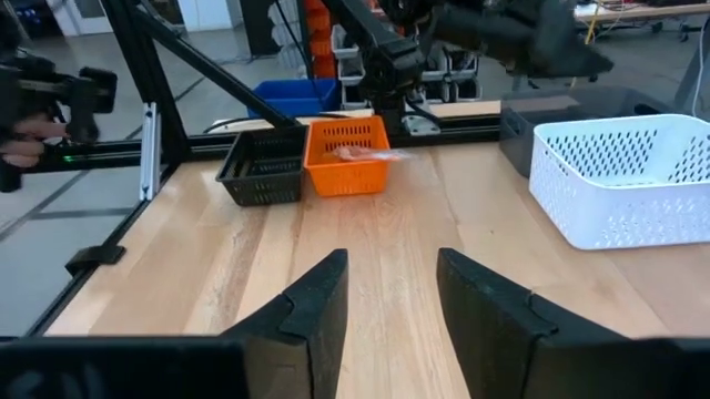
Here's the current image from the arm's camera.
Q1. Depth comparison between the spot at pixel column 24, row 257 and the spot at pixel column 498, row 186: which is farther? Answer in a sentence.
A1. I'd go with the spot at pixel column 24, row 257.

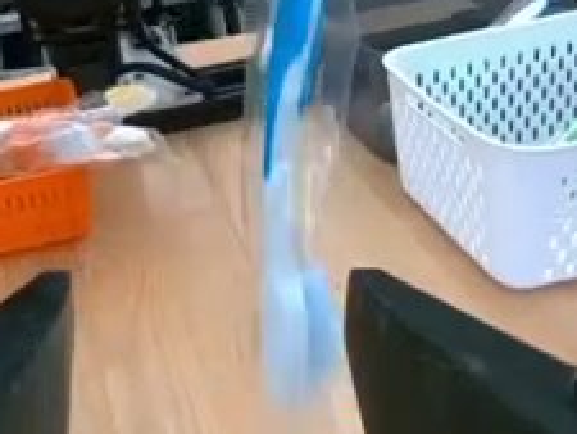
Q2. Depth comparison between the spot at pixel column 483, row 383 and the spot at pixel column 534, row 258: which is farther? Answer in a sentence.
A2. I'd go with the spot at pixel column 534, row 258.

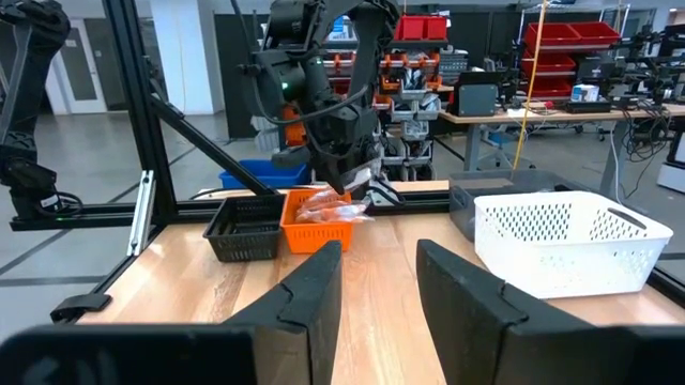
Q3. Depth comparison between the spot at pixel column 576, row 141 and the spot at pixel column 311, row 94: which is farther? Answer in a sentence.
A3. I'd go with the spot at pixel column 576, row 141.

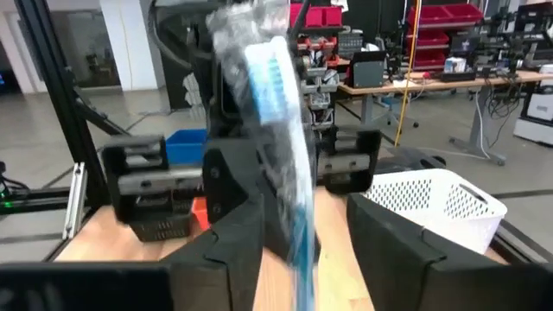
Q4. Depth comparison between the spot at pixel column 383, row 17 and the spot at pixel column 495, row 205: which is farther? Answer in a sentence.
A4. I'd go with the spot at pixel column 383, row 17.

